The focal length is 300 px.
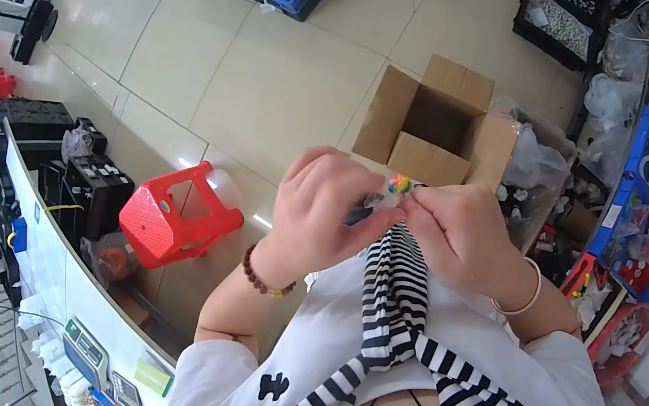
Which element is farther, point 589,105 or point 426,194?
point 589,105

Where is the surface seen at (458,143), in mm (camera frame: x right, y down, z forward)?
(518, -231, 1060)

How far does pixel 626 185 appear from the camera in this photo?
52.7 centimetres

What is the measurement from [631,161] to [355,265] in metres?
0.927

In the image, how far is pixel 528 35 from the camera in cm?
108.8

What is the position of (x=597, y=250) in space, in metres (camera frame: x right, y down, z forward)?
(0.766, 0.148, 0.571)

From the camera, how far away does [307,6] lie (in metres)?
1.207

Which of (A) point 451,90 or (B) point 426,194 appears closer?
(B) point 426,194

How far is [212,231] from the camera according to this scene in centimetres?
125.5

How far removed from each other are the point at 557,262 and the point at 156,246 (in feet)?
5.386

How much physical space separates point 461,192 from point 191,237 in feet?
3.928

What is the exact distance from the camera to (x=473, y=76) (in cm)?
88.6

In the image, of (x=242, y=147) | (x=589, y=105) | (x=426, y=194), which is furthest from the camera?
(x=242, y=147)

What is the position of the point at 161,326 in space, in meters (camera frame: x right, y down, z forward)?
(-1.063, 0.797, 1.598)

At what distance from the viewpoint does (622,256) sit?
0.587 metres

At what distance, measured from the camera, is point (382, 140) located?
959 mm

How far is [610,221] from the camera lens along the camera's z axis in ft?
1.835

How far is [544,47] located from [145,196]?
2.033 meters

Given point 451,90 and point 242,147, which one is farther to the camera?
point 242,147

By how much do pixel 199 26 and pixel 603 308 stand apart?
7.434 feet

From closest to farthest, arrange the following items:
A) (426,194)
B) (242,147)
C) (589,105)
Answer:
1. (426,194)
2. (589,105)
3. (242,147)

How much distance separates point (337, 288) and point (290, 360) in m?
0.123

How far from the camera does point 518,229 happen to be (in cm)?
106.8
